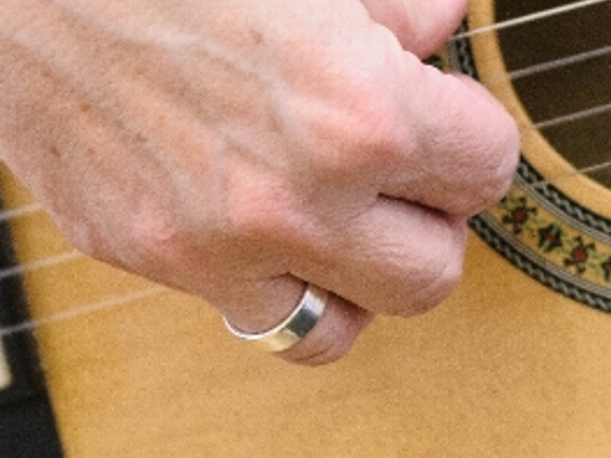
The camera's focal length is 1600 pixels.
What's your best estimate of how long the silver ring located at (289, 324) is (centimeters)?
1.5 cm

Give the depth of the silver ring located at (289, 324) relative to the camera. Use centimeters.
28.3 cm

